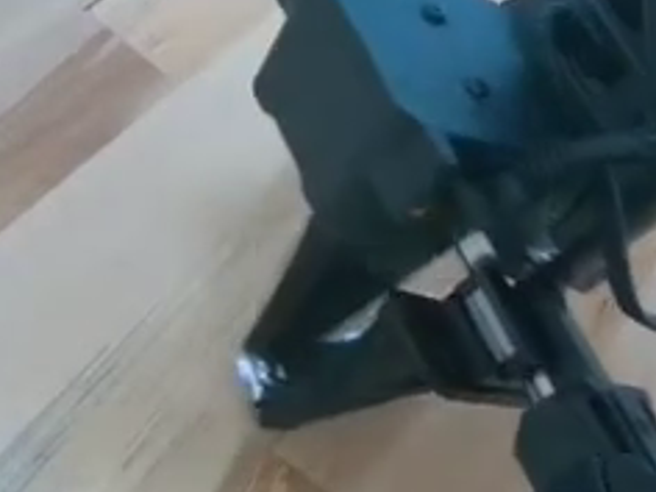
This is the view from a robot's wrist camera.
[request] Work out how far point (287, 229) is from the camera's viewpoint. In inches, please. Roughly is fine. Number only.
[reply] 12
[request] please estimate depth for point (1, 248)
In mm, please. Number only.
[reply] 284
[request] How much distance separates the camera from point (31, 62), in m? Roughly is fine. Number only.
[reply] 0.32
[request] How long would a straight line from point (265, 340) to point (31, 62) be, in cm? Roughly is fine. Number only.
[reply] 12
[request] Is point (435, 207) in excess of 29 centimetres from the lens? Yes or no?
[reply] No.
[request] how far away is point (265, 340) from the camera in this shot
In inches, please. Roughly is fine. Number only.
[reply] 11
